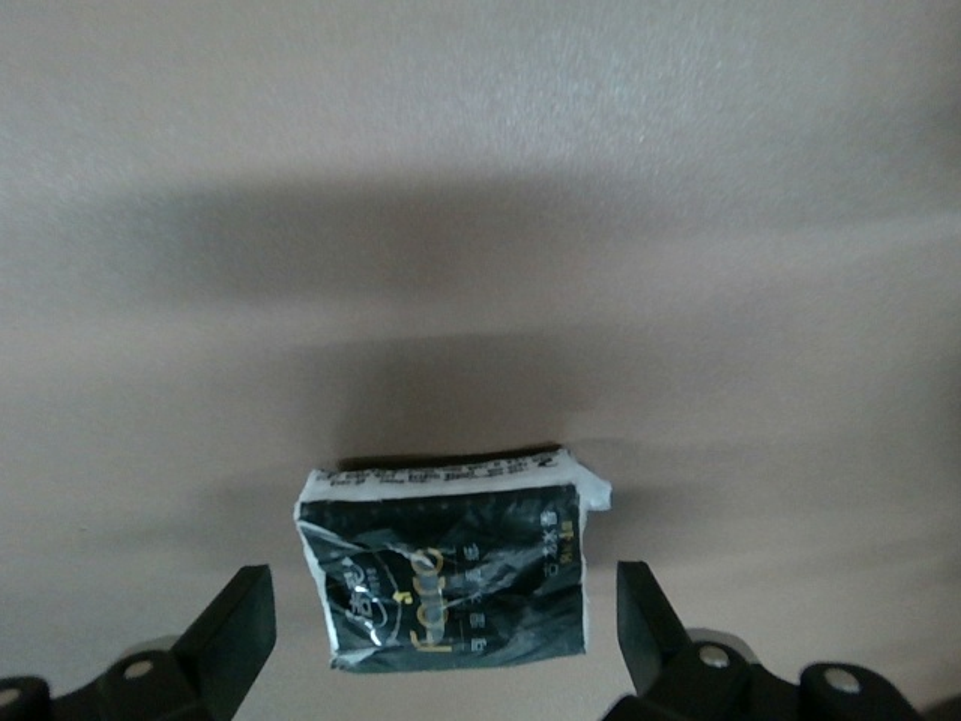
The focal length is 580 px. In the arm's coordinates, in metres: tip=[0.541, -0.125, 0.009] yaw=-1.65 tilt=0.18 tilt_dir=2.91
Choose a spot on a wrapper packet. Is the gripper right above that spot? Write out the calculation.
Wrapper packet: pixel (446, 579)
Where the gripper would land: (446, 574)
Error right in the picture ≈ 0.001 m
Error up in the picture ≈ 0.009 m
Picture right, in the arm's axes = (cos(yaw), sin(yaw)) = (cos(-1.65), sin(-1.65)) = (-0.079, -0.997)
Picture up, in the arm's axes = (-sin(yaw), cos(yaw)) = (0.997, -0.079)
Move = error right × picture right + error up × picture up = 0.001 × (-0.079, -0.997) + 0.009 × (0.997, -0.079) = (0.009, -0.002) m
Target = tip + move = (0.541, -0.125) + (0.009, -0.002) = (0.550, -0.127) m
Length of the move = √(0.009² + (-0.002)²) = 0.009 m
Lined up (within 0.02 m)? 0.009 < 0.02, so yes
